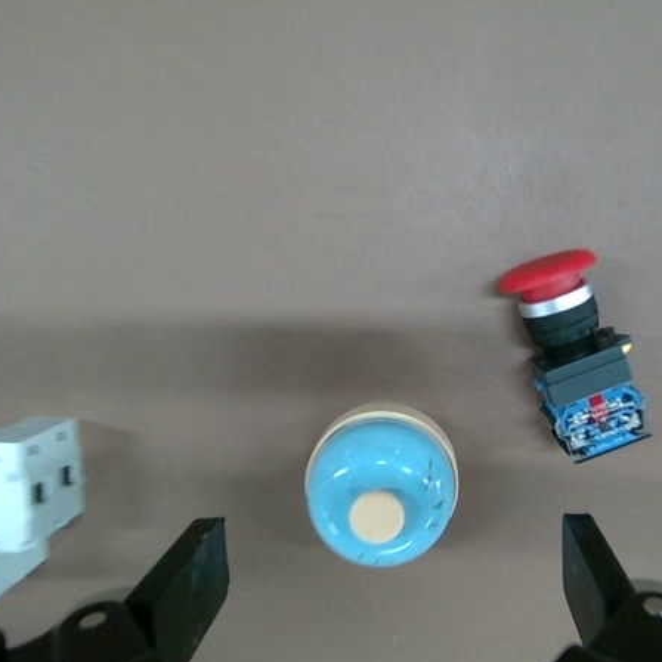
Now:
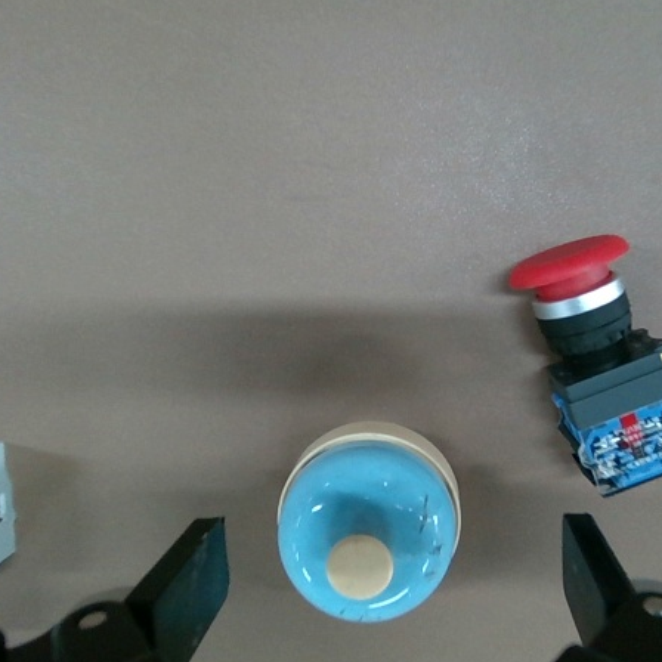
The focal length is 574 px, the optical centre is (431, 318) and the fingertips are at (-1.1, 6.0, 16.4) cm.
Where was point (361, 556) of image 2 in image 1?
[378, 508]
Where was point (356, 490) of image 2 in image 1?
[373, 456]
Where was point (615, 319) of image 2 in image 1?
[585, 318]
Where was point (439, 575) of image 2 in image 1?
[441, 527]
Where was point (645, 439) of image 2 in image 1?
[609, 416]
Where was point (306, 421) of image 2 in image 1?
[329, 404]
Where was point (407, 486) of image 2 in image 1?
[414, 454]
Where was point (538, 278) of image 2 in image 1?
[523, 284]
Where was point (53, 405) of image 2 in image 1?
[118, 388]
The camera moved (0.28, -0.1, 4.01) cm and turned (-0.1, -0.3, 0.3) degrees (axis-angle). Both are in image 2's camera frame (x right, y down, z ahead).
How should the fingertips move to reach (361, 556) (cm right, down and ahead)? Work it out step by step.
In image 1: (378, 508)
Lens distortion: small
Corrected for the turn = (378, 508) rotated by (0.1, 0.3, -0.3) degrees = (382, 507)
Disparity in y = 507 − 556 = -49 px
Pixels from centre = 507 − 318 = 189 px
Depth = (focal length × move down − pixels from centre × move ahead) / disparity = (574 × (-0.1) − 189 × 4.01) / (-49) = (-57.4 − 757.89) / (-49) = -815.29 / (-49) = 16.6 cm
Right of the camera = (x − centre x) × depth / focal length = (361 − 431) × 16.6 / 574 = -2.0 cm
Down from the camera = (y − centre y) × depth / focal length = (556 − 318) × 16.6 / 574 = 6.9 cm
Offset = (right, down, depth) − fingertips = (-2.0, 6.9, 16.6) − (-1.1, 6.0, 16.4) = (-0.9, 0.9, 0.2) cm
Would the fingertips close on that exact spot? yes
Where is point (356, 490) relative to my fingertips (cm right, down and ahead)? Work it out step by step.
In image 1: (373, 456)
Lens distortion: small
Corrected for the turn = (373, 456) rotated by (0.1, 0.3, -0.3) degrees = (377, 455)
Disparity in y = 455 − 490 = -35 px
Pixels from centre = 455 − 318 = 137 px
Depth = (focal length × move down − pixels from centre × move ahead) / disparity = (574 × (-0.1) − 137 × 4.01) / (-35) = (-57.4 − 549.37) / (-35) = -606.77 / (-35) = 17.3 cm
Right of the camera = (x − centre x) × depth / focal length = (356 − 431) × 17.3 / 574 = -2.3 cm
Down from the camera = (y − centre y) × depth / focal length = (490 − 318) × 17.3 / 574 = 5.2 cm
Offset = (right, down, depth) − fingertips = (-2.3, 5.2, 17.3) − (-1.1, 6.0, 16.4) = (-1.2, -0.8, 0.9) cm
Would the fingertips close on that exact spot? maybe
